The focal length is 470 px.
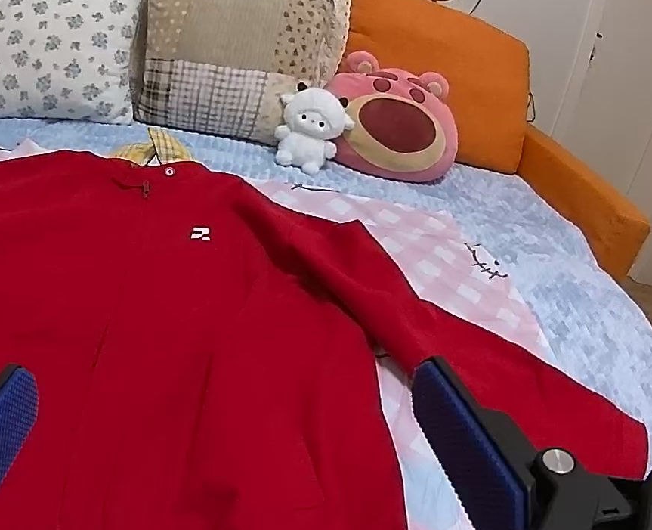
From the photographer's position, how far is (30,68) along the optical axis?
2.435 ft

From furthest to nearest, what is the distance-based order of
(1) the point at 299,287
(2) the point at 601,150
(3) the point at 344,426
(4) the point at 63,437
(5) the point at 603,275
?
(2) the point at 601,150 > (5) the point at 603,275 > (1) the point at 299,287 > (3) the point at 344,426 > (4) the point at 63,437

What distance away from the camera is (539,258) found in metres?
0.860

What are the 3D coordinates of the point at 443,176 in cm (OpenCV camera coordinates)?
(29.4, -21.0, 111.4)

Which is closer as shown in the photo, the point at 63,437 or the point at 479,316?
the point at 63,437

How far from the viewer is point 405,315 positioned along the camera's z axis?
0.564 m

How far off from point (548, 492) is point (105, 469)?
350 millimetres

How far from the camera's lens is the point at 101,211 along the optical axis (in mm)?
577

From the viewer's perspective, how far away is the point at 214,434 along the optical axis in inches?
14.85

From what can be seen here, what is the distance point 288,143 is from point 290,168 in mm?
53

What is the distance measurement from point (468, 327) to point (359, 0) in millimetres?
831

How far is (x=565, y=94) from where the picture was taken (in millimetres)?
1490

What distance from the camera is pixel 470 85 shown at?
110.3cm

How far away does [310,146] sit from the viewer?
929mm

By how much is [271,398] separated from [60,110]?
757 mm

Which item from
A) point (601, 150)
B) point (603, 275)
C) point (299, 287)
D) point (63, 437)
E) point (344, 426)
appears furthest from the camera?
point (601, 150)

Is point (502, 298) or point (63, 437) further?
point (502, 298)

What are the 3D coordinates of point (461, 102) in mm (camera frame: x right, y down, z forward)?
(358, -398, 1105)

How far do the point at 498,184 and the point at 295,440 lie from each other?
0.967 metres

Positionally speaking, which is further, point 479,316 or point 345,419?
point 479,316

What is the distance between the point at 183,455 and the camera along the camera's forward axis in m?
0.363

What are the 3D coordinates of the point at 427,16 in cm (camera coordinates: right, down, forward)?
(28.9, -61.6, 105.4)

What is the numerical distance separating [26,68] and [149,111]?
0.287 m
